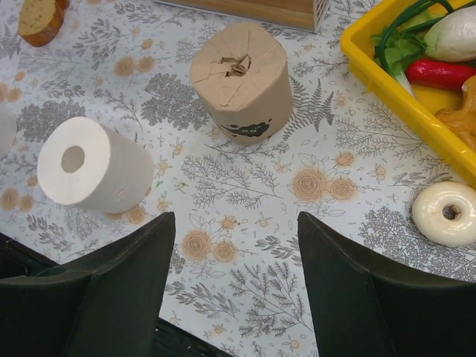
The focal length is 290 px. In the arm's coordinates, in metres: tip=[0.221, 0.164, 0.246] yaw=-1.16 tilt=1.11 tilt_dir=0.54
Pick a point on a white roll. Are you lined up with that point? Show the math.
White roll: at (93, 165)
Where the gripper would land if it went straight down: (285, 236)
Error right in the image ≈ -0.213 m
Error up in the image ≈ 0.081 m
Image right, in the arm's axes = (cos(yaw), sin(yaw)) = (cos(-1.16), sin(-1.16)) = (0.399, -0.917)
Image up, in the arm's axes = (-sin(yaw), cos(yaw)) = (0.917, 0.399)
Move = error right * image right + error up * image up = -0.213 * (0.399, -0.917) + 0.081 * (0.917, 0.399) = (-0.011, 0.228) m
Target = tip + move = (0.221, 0.164) + (-0.011, 0.228) = (0.210, 0.392) m
Distance to move = sqrt((-0.011)^2 + 0.228^2) = 0.228 m
Lined up (within 0.02 m)? 0.228 >= 0.02, so no
